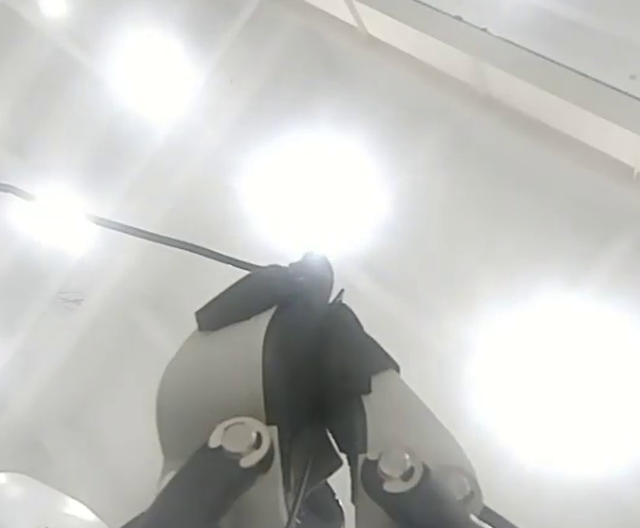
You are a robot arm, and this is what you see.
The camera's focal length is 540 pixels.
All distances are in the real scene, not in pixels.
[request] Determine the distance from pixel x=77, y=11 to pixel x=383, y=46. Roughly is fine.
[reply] Roughly 288 centimetres
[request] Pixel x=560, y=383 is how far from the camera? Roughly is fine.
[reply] Roughly 493 centimetres
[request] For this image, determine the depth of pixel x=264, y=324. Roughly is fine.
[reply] Roughly 12 centimetres
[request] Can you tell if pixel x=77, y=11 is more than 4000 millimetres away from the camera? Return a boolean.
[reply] True
